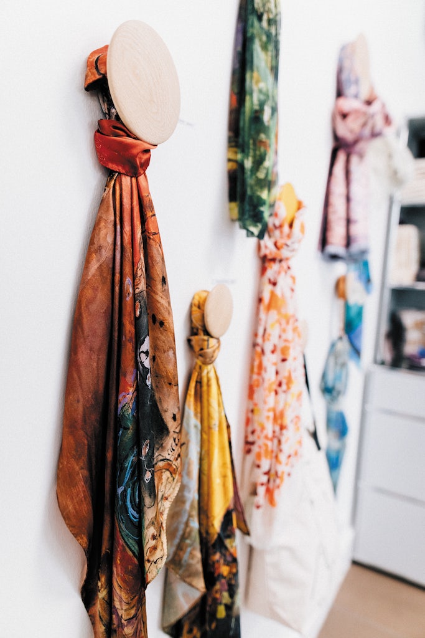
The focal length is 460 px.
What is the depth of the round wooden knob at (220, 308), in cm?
90.1
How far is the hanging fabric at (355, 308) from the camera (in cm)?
172.0
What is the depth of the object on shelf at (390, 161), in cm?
173.2
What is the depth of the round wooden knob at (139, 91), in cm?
61.0
